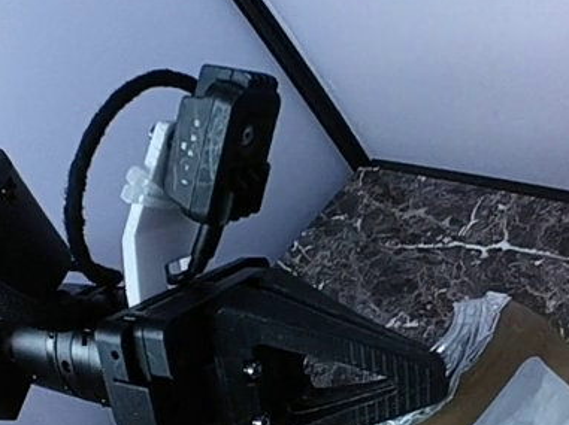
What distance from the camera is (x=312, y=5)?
2.338 ft

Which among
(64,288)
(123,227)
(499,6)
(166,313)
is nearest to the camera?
(166,313)

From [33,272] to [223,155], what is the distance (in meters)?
0.100

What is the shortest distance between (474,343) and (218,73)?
0.413 feet

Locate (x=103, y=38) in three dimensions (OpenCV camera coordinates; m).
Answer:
(-0.264, -0.253, 0.685)

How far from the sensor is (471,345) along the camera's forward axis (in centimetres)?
16.2

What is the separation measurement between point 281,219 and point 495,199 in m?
0.364

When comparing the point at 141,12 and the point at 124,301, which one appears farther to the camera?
the point at 141,12

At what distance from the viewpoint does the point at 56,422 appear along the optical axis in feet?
2.438

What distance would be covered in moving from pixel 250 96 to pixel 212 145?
0.020 meters

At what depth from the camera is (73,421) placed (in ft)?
2.494

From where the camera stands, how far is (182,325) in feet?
0.516

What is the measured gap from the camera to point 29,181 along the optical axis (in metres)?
0.661

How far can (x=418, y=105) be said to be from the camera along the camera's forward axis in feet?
2.348

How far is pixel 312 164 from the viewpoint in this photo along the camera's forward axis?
2.962ft

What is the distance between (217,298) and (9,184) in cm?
9.9

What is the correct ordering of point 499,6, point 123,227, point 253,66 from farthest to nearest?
1. point 253,66
2. point 123,227
3. point 499,6

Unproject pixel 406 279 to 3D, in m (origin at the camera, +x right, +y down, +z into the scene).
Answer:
(0.159, 0.087, 0.648)

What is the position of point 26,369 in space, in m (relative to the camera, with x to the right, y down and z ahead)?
(-0.127, 0.077, 0.223)

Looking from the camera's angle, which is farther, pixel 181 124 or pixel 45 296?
pixel 45 296

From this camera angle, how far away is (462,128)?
0.684 metres

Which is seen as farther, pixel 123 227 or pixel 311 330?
pixel 123 227
